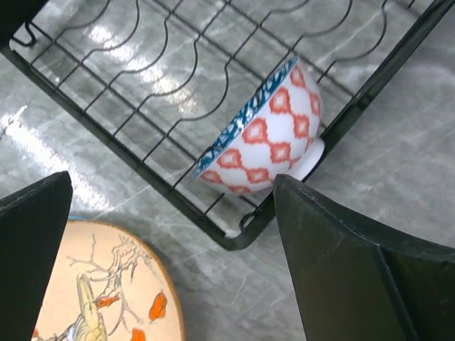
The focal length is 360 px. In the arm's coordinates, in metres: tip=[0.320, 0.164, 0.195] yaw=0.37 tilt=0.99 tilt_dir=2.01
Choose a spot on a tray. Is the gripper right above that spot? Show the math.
Tray: pixel (150, 26)
Where the gripper would land: (193, 180)
Gap right in the picture ≈ -0.049 m
Gap up in the picture ≈ 0.150 m
Picture right, in the arm's axes = (cos(yaw), sin(yaw)) = (cos(0.37), sin(0.37)) = (0.932, 0.362)
Picture up, in the arm's axes = (-sin(yaw), cos(yaw)) = (-0.362, 0.932)
Move = gap right × picture right + gap up × picture up = -0.049 × (0.932, 0.362) + 0.150 × (-0.362, 0.932) = (-0.100, 0.122) m
New position = tip + move = (0.320, 0.164) + (-0.100, 0.122) = (0.220, 0.286) m
Length of the move = √((-0.100)² + 0.122²) = 0.158 m
Lined up (within 0.02 m)? 0.158 ≥ 0.02, so no
